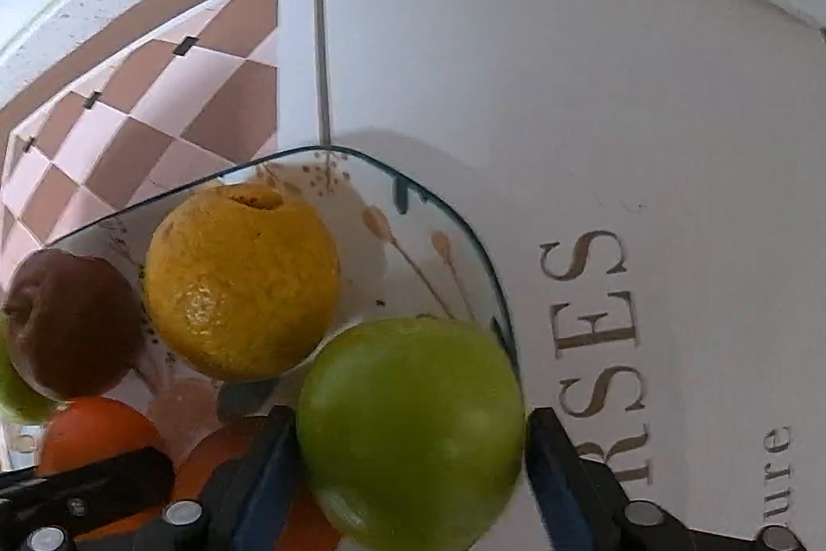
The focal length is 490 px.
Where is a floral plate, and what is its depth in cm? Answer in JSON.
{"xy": [411, 256], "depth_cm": 15.7}
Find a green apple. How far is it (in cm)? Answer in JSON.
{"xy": [411, 410], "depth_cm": 9.6}
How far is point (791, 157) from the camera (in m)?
0.136
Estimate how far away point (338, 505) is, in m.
0.101
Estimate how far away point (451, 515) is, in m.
0.097
